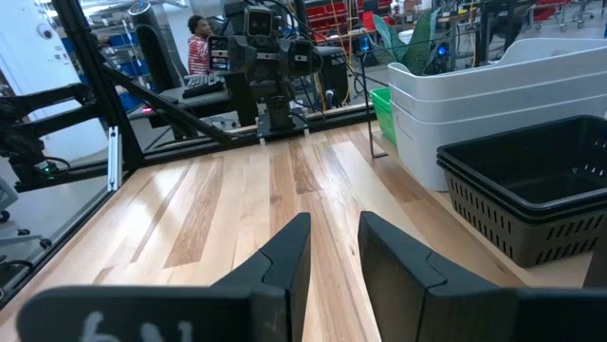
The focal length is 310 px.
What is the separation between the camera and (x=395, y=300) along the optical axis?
0.072m

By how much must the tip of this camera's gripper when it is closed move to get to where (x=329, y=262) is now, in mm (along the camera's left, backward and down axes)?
(-14, -213, 74)

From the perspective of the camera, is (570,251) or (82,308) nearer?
(82,308)

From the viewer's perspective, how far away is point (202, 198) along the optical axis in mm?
547

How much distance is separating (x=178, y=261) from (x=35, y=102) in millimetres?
570

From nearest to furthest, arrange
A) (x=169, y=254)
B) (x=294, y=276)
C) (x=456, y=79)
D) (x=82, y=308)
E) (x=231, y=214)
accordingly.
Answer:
1. (x=82, y=308)
2. (x=294, y=276)
3. (x=456, y=79)
4. (x=169, y=254)
5. (x=231, y=214)

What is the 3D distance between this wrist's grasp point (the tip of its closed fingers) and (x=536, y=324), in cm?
7.6

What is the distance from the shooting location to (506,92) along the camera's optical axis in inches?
14.16

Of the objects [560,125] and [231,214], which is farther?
[231,214]

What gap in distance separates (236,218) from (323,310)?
0.236m

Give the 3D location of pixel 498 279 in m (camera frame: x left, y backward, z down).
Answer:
(-0.171, -0.271, 0.094)

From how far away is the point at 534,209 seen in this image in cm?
25.3

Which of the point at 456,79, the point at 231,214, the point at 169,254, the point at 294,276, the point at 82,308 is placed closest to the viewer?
the point at 82,308

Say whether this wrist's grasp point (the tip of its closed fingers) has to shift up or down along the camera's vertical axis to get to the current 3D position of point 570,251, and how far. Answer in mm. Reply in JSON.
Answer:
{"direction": "down", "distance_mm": 51}

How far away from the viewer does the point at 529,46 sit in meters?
0.479

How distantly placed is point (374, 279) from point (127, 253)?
0.450m

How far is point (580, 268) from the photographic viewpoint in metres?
0.272

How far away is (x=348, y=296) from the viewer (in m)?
0.275

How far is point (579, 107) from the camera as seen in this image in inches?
14.69

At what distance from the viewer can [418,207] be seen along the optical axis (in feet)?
1.289

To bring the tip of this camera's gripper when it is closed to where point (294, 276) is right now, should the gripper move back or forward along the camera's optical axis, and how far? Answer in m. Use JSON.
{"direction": "back", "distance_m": 0.043}

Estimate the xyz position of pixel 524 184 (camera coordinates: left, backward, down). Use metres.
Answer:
(-0.283, -0.393, 0.014)

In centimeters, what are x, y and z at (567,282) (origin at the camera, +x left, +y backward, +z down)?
(-22.5, -26.1, 9.3)

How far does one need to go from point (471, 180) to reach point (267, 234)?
0.823ft

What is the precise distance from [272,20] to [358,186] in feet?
1.119

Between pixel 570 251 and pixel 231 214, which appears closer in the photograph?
pixel 570 251

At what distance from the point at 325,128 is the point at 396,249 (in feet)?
2.288
